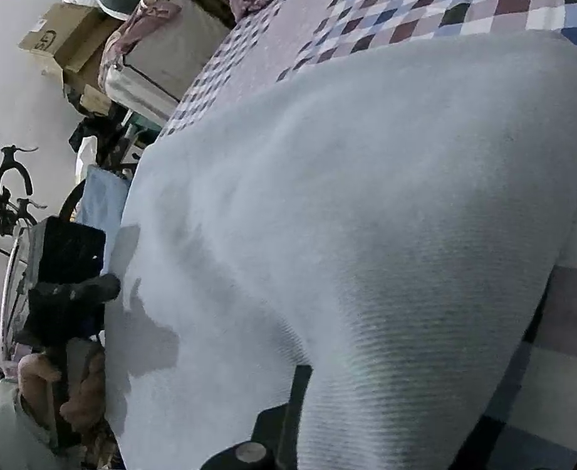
From where the picture was taken, point (539, 318) is about 89 millimetres away.
The depth of point (575, 362) is 75 millimetres.
Between point (530, 5) and point (536, 451), the distance is 225 millimetres.
Point (575, 362) and point (428, 368) sit about 46 millimetres from each other.
Point (576, 467) has a depth from the camera of 61 millimetres.
Point (536, 451) appears at a camera distance of 72 millimetres.
